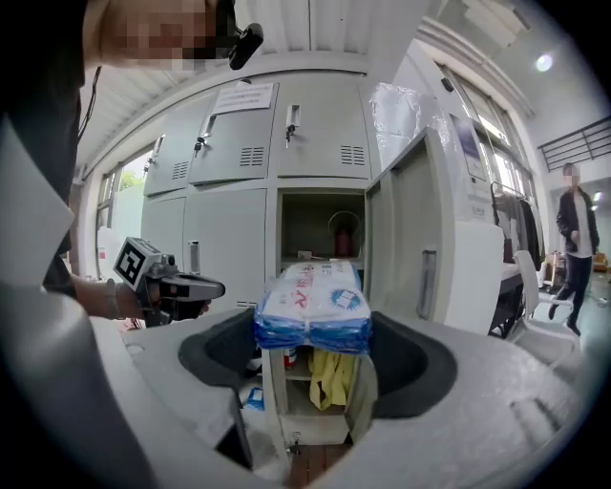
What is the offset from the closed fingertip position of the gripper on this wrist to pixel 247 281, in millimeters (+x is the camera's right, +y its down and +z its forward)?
(-162, 61, 272)

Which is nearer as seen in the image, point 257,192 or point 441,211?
point 441,211

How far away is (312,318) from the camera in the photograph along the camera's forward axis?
0.08 meters

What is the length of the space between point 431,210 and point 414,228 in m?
0.04

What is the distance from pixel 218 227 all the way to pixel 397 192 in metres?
0.45

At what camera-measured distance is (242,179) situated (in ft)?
1.24

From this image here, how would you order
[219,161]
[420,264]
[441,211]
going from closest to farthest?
[441,211]
[420,264]
[219,161]

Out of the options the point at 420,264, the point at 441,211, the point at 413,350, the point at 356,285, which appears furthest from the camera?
the point at 420,264

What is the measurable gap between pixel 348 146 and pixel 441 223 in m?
0.35

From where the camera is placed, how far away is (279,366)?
380mm

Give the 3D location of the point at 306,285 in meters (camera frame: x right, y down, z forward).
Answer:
(-0.001, 0.034, 0.105)

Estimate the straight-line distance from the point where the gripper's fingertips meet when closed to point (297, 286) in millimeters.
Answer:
19

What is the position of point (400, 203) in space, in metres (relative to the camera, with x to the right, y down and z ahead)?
(0.162, -0.064, 0.225)

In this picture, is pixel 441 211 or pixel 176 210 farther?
pixel 176 210

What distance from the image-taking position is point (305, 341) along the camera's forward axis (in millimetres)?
77

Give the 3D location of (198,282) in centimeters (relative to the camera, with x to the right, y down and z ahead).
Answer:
(-18.4, 7.0, 20.2)

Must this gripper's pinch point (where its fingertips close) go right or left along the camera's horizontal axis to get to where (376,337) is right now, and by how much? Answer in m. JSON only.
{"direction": "right", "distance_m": 0.048}

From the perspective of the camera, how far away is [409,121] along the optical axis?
0.42 m

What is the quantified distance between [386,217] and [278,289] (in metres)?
0.26

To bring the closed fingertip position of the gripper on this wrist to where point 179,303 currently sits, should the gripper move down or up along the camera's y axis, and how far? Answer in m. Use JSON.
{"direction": "down", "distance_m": 0.060}

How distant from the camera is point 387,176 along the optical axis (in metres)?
0.25

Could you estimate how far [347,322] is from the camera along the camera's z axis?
0.08m

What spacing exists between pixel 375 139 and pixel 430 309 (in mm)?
465

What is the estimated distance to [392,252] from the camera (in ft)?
0.81

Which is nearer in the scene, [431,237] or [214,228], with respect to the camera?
[431,237]

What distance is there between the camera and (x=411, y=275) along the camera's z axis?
7.62 inches

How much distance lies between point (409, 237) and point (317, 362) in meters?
0.55
